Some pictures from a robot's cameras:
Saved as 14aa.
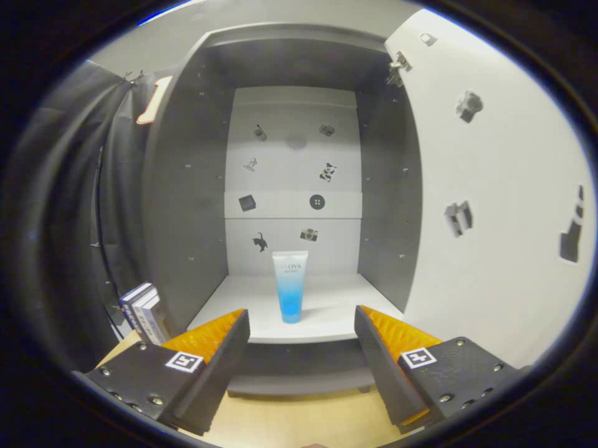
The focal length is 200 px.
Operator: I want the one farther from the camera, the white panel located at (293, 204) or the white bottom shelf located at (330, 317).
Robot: white panel
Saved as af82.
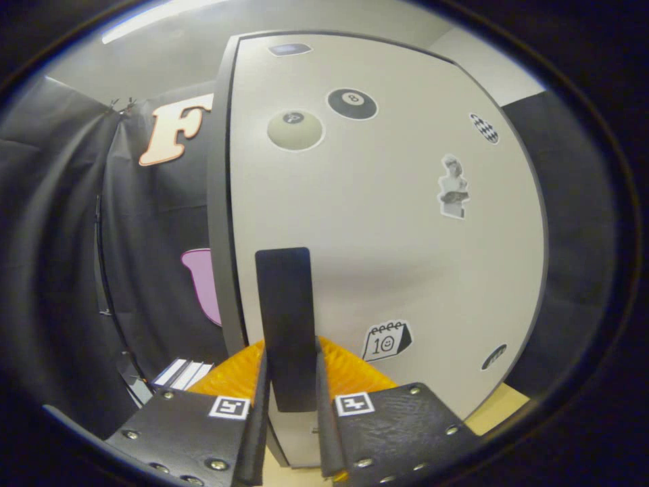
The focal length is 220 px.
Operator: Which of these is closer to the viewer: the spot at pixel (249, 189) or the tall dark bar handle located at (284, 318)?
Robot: tall dark bar handle located at (284, 318)
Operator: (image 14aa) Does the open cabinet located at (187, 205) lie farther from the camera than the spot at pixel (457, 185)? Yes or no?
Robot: yes
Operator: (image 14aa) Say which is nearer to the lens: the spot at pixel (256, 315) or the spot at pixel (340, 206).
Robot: spot at pixel (256, 315)
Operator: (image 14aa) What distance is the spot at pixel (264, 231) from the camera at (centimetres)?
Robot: 49.3
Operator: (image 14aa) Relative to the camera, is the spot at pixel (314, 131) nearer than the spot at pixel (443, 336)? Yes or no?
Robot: no
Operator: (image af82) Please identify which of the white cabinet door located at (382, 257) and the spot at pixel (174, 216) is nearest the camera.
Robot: white cabinet door located at (382, 257)
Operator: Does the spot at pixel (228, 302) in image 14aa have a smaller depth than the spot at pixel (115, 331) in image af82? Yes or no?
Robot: yes
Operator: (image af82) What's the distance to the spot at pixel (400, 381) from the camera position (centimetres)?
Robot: 15.5
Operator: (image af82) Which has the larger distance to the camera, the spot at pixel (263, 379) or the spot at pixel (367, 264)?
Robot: spot at pixel (367, 264)
